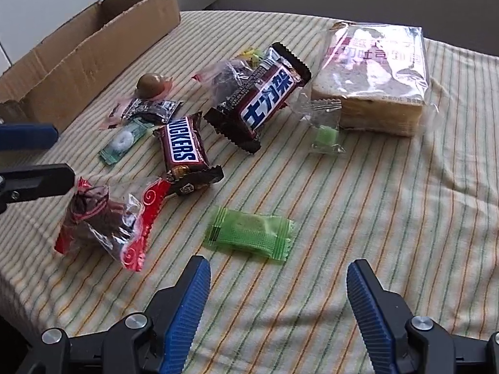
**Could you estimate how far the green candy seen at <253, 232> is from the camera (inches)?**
Around 6.2 in

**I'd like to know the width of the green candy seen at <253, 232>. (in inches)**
Around 0.8 in

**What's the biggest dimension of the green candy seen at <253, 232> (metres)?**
Around 0.048 m

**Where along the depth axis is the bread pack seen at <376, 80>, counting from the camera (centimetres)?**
Around 18.6 cm

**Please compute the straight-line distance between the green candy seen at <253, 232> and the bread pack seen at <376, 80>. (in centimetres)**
Around 12.7 cm

